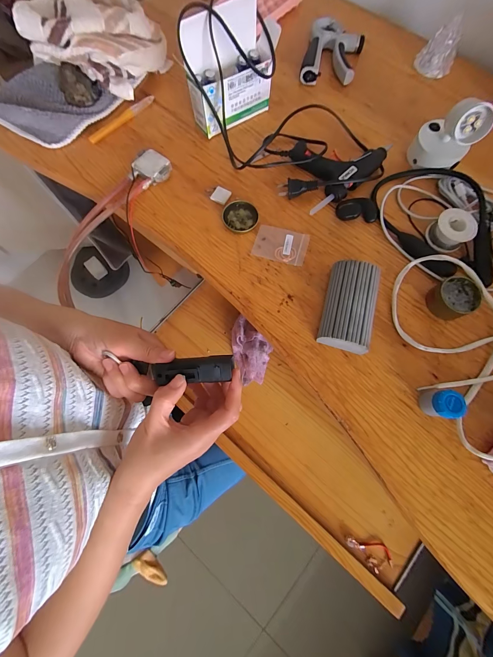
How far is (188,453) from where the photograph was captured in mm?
261

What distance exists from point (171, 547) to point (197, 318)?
1674 millimetres

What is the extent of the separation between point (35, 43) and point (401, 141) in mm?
555

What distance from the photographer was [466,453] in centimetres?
30.3

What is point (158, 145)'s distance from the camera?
16.77 inches

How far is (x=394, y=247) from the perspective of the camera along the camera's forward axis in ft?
1.222

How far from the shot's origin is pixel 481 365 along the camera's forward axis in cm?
33.0

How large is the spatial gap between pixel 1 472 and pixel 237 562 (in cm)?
154.6

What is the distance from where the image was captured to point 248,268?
36.5cm

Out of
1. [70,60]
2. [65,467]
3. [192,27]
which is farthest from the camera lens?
[70,60]

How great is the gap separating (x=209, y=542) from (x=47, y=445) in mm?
1668

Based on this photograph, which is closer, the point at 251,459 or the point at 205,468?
the point at 251,459

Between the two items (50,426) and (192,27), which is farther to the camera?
(192,27)

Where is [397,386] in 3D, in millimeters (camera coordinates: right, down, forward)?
(183, 71, 323)

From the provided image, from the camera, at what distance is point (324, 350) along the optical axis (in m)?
0.335

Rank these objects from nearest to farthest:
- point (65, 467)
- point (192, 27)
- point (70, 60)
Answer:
1. point (65, 467)
2. point (192, 27)
3. point (70, 60)

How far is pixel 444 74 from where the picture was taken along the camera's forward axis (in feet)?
1.504

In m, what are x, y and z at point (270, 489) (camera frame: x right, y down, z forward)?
(0.034, 0.227, 0.374)

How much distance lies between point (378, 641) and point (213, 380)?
1.210 meters

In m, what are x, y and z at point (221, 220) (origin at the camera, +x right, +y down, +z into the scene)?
(-0.036, -0.156, 0.386)

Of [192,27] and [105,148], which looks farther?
[105,148]

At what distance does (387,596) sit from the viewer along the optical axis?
34.3 cm

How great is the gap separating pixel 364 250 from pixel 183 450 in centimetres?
34.2
